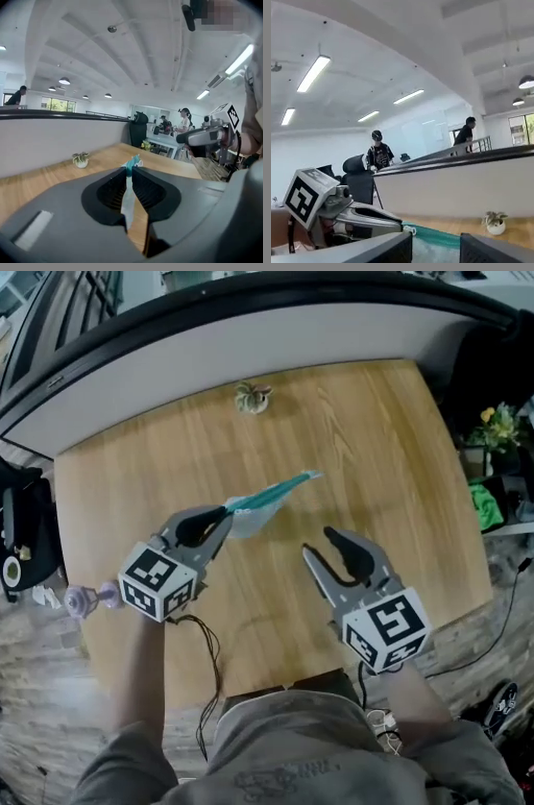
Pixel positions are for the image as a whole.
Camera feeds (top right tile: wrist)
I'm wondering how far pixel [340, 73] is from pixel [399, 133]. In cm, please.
~330.2 cm
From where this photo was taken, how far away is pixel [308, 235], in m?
~0.174 m
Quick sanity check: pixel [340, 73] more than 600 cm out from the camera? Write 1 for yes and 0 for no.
0
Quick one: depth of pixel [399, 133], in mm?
~6554 mm
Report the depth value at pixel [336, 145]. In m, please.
~6.450 m
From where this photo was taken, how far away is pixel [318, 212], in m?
~0.183 m
